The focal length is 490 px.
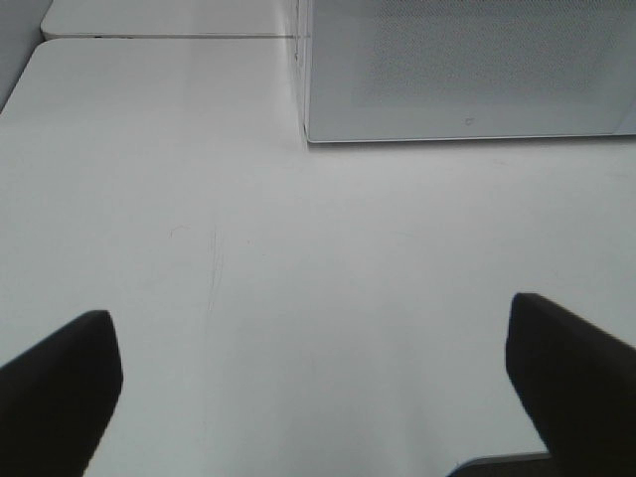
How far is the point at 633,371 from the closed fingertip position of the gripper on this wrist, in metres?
0.066

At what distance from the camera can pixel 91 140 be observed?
535mm

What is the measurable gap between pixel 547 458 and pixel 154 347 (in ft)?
0.958

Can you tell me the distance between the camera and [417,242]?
0.454m

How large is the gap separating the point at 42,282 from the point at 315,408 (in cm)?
25.3

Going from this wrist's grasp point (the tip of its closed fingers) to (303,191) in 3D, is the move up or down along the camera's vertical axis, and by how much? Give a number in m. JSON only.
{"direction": "up", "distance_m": 0.057}

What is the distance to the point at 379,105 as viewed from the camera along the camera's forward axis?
49.1 cm

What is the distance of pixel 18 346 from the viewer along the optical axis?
37.9cm

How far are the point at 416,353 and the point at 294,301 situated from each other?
10.6 cm

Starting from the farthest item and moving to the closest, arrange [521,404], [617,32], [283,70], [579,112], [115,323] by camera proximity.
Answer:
1. [283,70]
2. [579,112]
3. [617,32]
4. [115,323]
5. [521,404]

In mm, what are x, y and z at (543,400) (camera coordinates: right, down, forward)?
(49, 40, 107)

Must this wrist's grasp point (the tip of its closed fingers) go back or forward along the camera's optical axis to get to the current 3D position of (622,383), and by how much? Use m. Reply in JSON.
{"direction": "back", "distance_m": 0.039}

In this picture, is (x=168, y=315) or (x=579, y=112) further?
(x=579, y=112)

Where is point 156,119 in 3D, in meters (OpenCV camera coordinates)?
(-0.182, -0.111, 0.561)

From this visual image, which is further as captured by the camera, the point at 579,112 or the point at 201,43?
the point at 201,43

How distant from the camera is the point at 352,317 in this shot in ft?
1.319

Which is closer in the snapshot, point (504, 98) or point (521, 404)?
point (521, 404)

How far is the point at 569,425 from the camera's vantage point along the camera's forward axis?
0.098m

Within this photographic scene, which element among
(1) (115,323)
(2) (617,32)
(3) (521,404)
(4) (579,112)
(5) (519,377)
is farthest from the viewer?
(4) (579,112)

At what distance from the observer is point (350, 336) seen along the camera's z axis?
0.391 metres

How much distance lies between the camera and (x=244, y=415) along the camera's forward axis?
1.144 ft

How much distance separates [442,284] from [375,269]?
0.059m

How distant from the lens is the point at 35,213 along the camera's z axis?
467mm

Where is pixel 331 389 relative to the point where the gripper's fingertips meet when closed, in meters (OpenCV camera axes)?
(0.011, 0.095, 0.242)

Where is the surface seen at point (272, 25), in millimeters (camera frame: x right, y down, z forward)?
(-62, -273, 703)

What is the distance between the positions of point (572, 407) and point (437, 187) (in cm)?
41.7

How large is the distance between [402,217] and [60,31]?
1.775 feet
